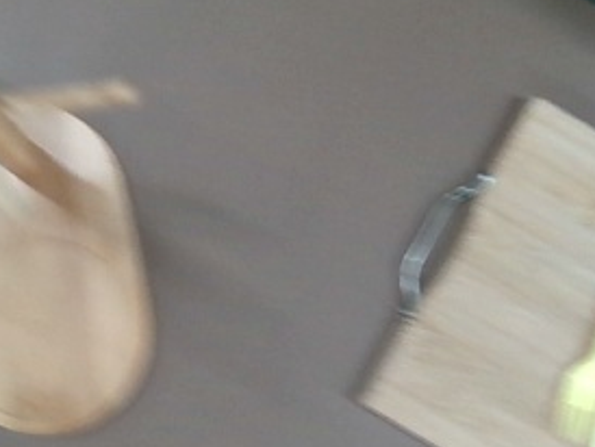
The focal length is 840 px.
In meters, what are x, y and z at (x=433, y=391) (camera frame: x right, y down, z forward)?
(0.087, 0.111, 0.562)

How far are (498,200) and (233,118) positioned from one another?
186 millimetres

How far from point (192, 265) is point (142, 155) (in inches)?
3.26

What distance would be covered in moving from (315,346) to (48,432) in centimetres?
18.6

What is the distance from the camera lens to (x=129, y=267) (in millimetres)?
550

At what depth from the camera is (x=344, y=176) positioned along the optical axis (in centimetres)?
58.5

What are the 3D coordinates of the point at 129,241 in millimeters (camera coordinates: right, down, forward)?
(-113, 12, 553)

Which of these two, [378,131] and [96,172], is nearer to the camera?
[96,172]

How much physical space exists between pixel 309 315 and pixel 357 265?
4.7 cm

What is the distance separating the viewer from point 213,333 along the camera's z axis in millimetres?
560

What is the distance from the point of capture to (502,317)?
573 mm

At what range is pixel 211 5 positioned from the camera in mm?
587

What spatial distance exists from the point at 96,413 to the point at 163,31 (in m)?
0.26

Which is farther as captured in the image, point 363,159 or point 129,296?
point 363,159

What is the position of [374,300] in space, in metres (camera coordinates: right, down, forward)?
(0.051, 0.053, 0.578)

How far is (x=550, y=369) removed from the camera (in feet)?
1.88

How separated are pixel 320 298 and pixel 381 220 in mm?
68

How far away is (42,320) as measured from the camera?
1.767 ft

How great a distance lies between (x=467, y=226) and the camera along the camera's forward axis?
580mm

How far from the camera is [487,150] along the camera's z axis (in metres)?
0.60

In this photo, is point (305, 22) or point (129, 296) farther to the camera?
point (305, 22)
